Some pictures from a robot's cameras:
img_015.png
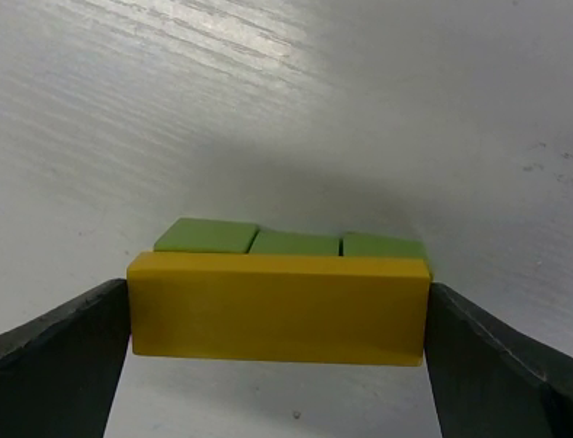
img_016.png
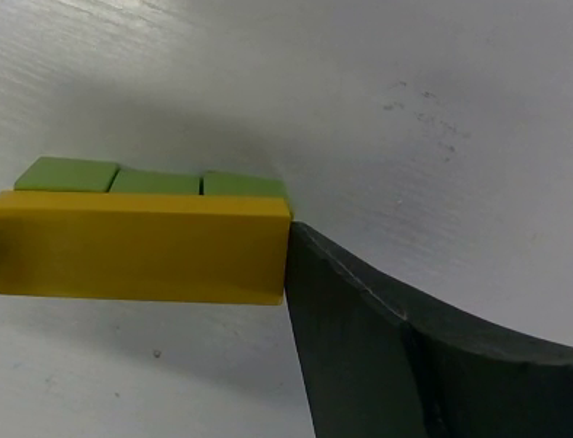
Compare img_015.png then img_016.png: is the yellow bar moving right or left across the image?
left
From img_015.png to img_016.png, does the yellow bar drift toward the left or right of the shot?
left
